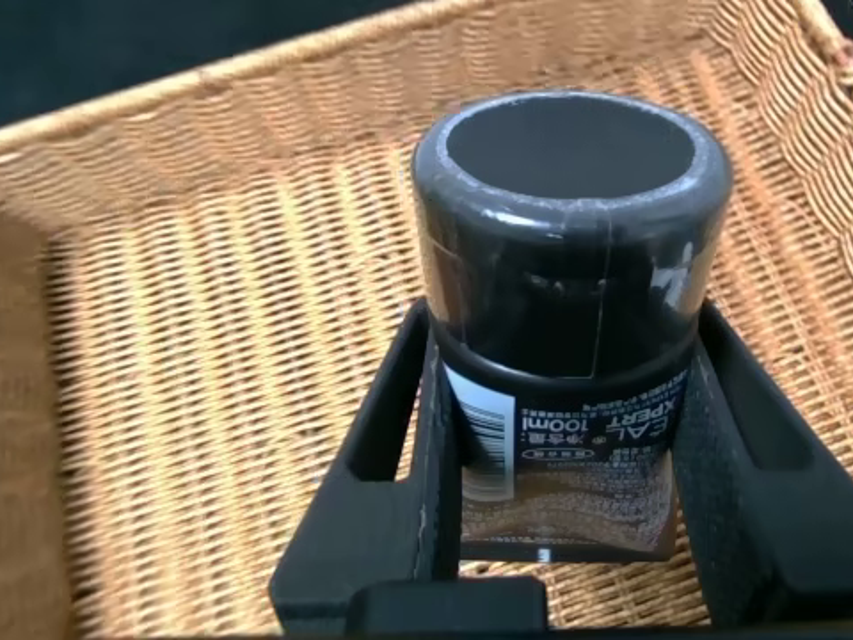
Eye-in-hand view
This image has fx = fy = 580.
Operator: how long the black squeeze tube seen at (566, 383) in real life
A. 3.2 centimeters
B. 9.3 centimeters
C. 5.5 centimeters
D. 1.9 centimeters
Robot: B. 9.3 centimeters
Operator: the black squeeze tube seen at (566, 383) how wide
A. 9.1 centimeters
B. 4.3 centimeters
C. 19.5 centimeters
Robot: B. 4.3 centimeters
Operator: Tell me how far into the scene the black squeeze tube seen at (566, 383) sits, measured from the camera.
A. 14.9 centimeters
B. 5.5 centimeters
C. 24.5 centimeters
D. 9.1 centimeters
Robot: D. 9.1 centimeters
